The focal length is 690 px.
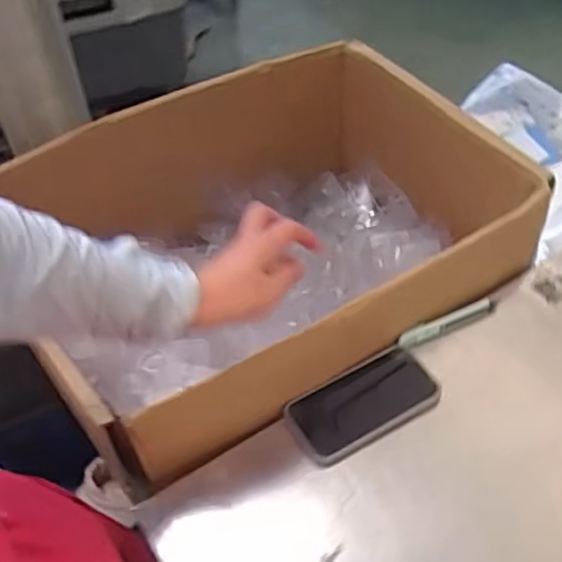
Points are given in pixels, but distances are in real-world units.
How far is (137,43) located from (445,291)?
4.781 feet

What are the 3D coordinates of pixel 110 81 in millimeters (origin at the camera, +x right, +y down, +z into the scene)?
(-438, -516, 1887)

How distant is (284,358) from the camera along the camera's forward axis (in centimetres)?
63.4

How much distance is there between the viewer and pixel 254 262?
544 millimetres

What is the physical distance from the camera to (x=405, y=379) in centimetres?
66.9

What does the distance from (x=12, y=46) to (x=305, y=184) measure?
1.377 ft

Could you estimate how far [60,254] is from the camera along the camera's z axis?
470 millimetres

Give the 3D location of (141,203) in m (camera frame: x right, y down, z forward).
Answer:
(-0.205, -0.113, 1.063)

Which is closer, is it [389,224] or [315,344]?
[315,344]

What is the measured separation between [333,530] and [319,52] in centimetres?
58.6

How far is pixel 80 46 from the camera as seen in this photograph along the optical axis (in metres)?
1.81

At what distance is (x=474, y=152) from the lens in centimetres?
85.3

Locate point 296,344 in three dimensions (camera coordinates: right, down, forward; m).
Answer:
(0.015, 0.059, 0.635)

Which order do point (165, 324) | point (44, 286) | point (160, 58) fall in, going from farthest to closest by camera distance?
point (160, 58) > point (165, 324) > point (44, 286)

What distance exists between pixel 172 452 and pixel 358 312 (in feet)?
0.71

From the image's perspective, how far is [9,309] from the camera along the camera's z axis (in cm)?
46.5

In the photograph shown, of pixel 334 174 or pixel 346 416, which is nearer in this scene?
pixel 346 416

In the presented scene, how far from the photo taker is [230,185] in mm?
1041

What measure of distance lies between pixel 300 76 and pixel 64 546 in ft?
2.10

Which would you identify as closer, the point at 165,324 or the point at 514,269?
the point at 165,324

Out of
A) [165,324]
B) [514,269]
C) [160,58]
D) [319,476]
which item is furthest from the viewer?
[160,58]

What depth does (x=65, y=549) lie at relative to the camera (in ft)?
1.61

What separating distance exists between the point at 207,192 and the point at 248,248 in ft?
1.67
